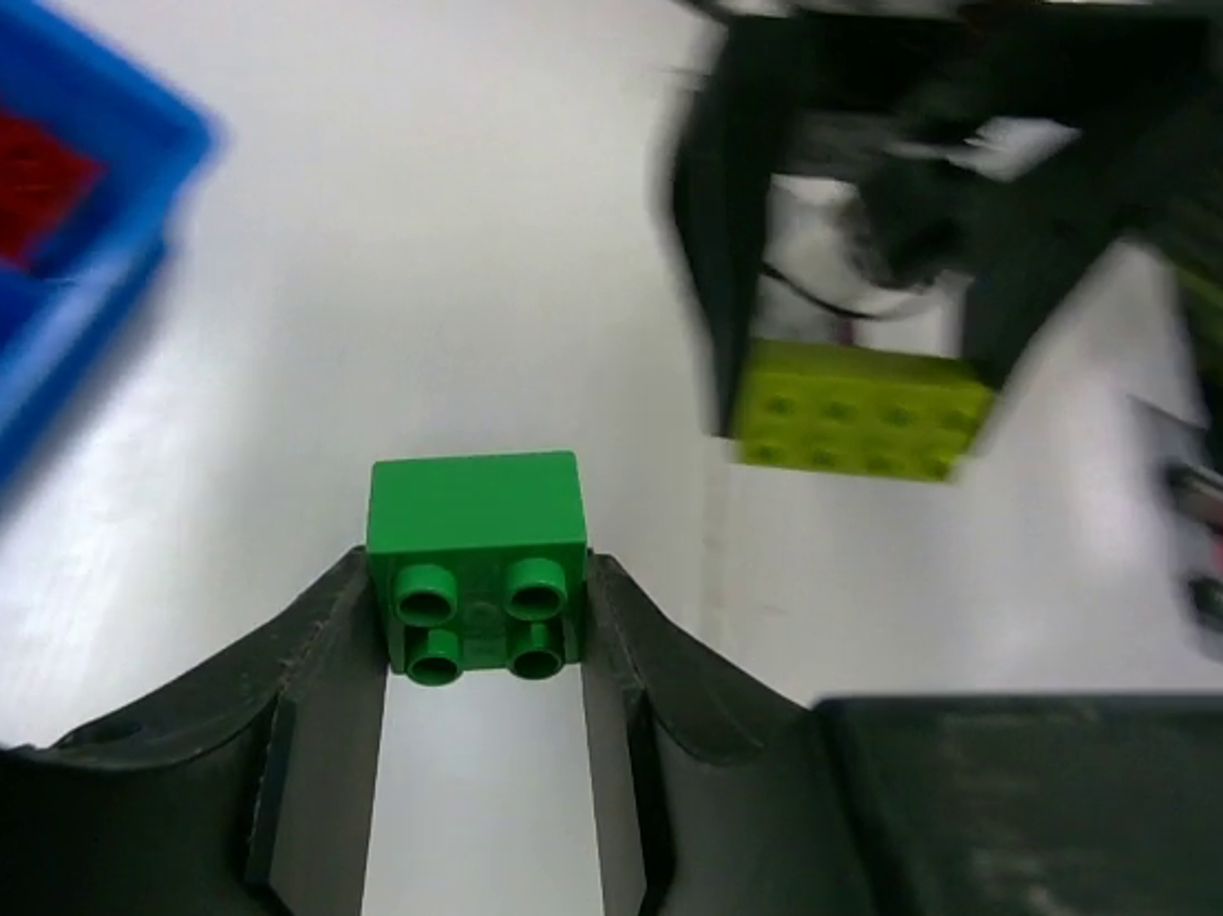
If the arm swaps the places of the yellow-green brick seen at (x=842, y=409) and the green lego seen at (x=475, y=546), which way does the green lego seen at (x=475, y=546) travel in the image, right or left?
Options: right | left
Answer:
right
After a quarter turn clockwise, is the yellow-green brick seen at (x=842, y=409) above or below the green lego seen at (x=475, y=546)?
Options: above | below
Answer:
below
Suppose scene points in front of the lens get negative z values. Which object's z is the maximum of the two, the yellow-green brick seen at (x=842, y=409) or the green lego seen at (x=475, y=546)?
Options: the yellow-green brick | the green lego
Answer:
the green lego
